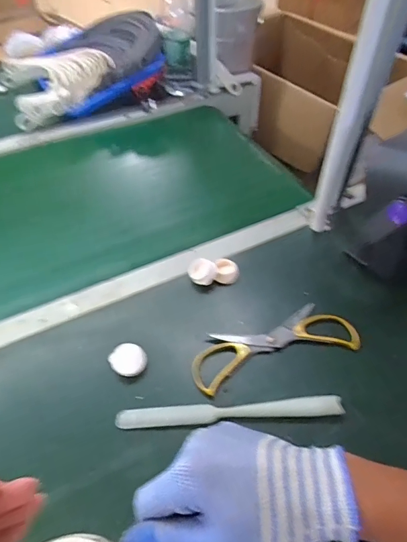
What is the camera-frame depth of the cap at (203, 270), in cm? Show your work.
Opposite edges: (187, 272), (217, 272)
Physical size across the view ~ 4.2 cm
Size in pixels = 217 - 187 = 30 px
Focal length ~ 390 px
Distance from the camera = focal length * physical size / size in pixels = 390 * 4.2 / 30 = 54.6 cm
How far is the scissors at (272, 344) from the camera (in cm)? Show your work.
Opposite edges: (191, 374), (350, 323)
Physical size across the view ~ 20.5 cm
Size in pixels = sqrt((350 - 191)**2 + (374 - 323)**2) = 167 px
Distance from the camera = focal length * physical size / size in pixels = 390 * 20.5 / 167 = 47.9 cm
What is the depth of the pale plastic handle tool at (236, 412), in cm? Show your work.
Opposite edges: (114, 420), (342, 404)
Physical size across the view ~ 24.8 cm
Size in pixels = sqrt((342 - 114)**2 + (420 - 404)**2) = 229 px
Distance from the camera = focal length * physical size / size in pixels = 390 * 24.8 / 229 = 42.2 cm
